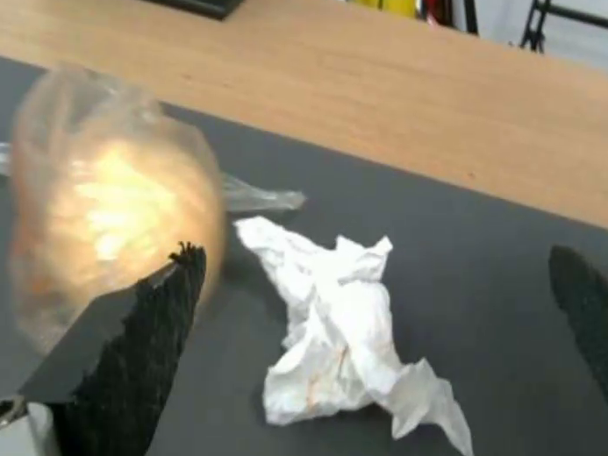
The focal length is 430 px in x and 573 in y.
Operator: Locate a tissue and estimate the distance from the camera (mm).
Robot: (346, 341), 170 millimetres
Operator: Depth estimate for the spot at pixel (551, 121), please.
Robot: In camera coordinates, the spot at pixel (551, 121) has a depth of 350 millimetres.
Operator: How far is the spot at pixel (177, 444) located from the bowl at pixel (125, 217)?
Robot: I can't find the bowl in this picture.
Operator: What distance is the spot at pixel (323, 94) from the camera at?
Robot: The depth of the spot at pixel (323, 94) is 334 millimetres.
